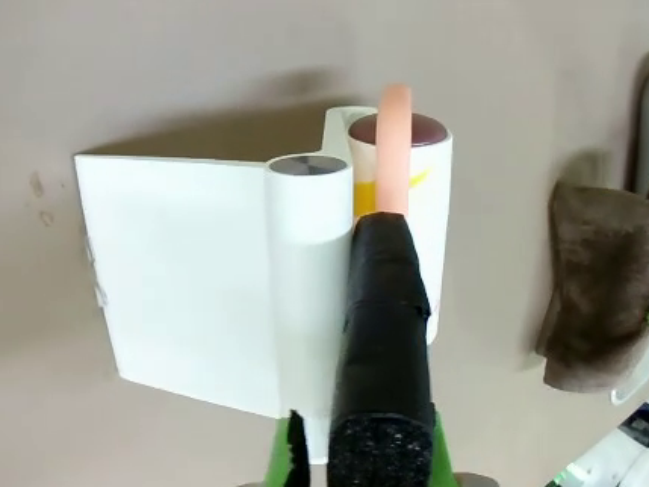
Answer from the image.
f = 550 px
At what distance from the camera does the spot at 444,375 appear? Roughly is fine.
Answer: The depth is 37 centimeters.
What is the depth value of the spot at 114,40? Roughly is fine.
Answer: It's 19 centimeters away.
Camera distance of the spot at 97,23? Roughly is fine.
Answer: Roughly 19 centimeters from the viewpoint.
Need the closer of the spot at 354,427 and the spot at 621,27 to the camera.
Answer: the spot at 354,427
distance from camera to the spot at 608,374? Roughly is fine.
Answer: Close to 38 centimeters.
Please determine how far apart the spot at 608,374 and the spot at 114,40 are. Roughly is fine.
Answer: The distance is about 40 centimeters.
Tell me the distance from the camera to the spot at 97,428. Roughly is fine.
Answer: It's 24 centimeters away.
